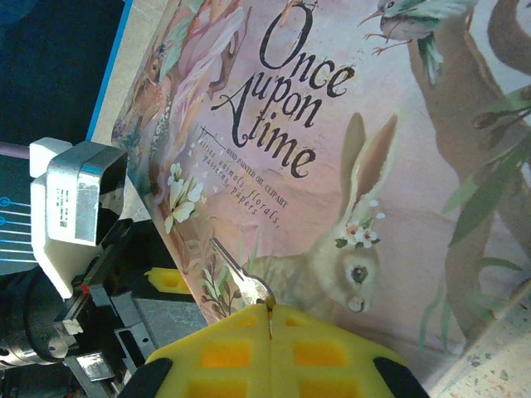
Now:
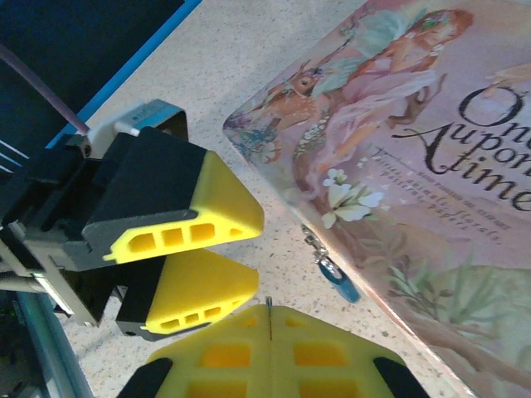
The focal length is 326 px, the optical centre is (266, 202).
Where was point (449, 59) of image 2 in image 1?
out of view
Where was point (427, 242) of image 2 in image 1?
[229, 235]
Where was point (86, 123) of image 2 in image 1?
hidden
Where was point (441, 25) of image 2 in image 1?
out of view
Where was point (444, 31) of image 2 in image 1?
out of view
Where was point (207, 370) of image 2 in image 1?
on the gripper
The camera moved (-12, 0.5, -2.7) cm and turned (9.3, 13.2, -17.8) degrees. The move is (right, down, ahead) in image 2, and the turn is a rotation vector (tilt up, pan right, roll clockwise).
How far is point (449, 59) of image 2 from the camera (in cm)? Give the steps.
Match in image 1: out of view, so can't triangulate
Depth ≈ 18.8 cm
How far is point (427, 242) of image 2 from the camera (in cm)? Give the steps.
Match in image 1: (229, 235)
Lens distortion: small
Without the rotation = (229, 235) rotated by (-9.3, -13.2, 17.8) degrees = (130, 266)
Parallax in x = 130 - 427 = -297 px
Pixels from centre = 130 - 266 = -136 px
Depth = (focal length · move right - pixels from centre · move ahead) / parallax = (326 · (-12) - (-136) · (-2.7)) / (-297) = (-3912 - 367.2) / (-297) = -4279.2 / (-297) = 14.4 cm
